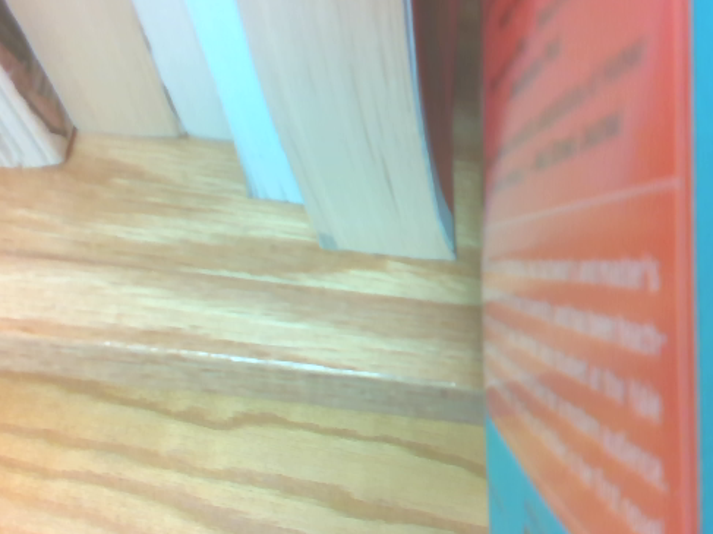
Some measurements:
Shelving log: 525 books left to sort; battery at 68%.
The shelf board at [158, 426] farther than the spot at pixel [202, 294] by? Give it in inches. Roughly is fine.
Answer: About 13 inches.
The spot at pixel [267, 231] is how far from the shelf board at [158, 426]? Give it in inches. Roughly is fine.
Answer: About 14 inches.
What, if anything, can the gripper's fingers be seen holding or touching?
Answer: Can't tell; no fingers are visible
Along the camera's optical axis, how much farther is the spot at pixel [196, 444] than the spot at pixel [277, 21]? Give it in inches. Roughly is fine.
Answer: About 14 inches.
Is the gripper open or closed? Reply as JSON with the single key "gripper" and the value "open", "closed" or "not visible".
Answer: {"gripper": "not visible"}
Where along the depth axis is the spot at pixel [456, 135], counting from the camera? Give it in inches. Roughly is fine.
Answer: About 8 inches.
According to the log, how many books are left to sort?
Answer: 525 books
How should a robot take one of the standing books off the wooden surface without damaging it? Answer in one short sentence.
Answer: Grip it firmly but gently across both covers and slide it straight out without bending the pages.
